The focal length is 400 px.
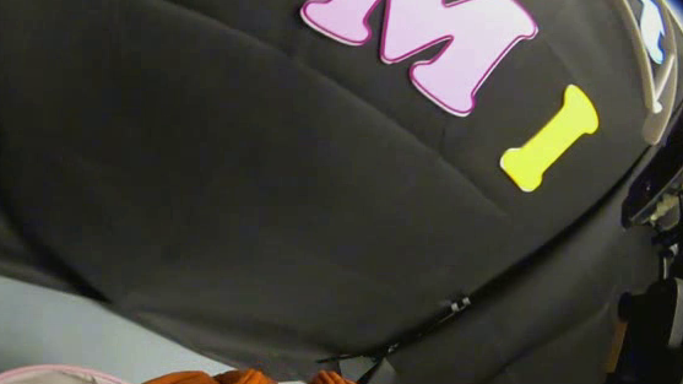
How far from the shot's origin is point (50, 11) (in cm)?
38.2

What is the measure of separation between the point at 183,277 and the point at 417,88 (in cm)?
54.6

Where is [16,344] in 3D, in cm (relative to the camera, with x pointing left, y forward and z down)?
(70.1, 58.6, 37.6)

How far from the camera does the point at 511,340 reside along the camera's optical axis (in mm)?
634

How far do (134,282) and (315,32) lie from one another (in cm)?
61.3

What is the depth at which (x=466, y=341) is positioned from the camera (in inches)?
25.81

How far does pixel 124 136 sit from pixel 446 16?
49.0cm

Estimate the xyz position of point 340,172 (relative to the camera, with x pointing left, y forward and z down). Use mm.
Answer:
(1, 580, -32)

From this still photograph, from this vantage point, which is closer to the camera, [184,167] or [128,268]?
[184,167]

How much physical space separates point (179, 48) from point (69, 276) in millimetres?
617

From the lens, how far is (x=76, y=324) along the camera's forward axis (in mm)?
709

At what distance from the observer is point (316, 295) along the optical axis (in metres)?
0.715

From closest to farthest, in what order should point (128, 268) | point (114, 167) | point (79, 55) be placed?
1. point (79, 55)
2. point (114, 167)
3. point (128, 268)

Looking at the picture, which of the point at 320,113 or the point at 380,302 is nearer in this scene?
the point at 320,113

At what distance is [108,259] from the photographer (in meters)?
0.632

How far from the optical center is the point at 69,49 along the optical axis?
0.416m

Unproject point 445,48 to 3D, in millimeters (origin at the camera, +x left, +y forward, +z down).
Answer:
(-155, 480, -212)

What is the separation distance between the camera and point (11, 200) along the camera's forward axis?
539mm

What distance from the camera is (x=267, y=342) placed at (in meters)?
0.811

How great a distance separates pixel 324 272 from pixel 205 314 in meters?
0.284

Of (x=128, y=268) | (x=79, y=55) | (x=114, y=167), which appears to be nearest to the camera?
(x=79, y=55)

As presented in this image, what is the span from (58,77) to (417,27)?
1.607ft

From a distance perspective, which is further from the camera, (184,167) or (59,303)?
(59,303)
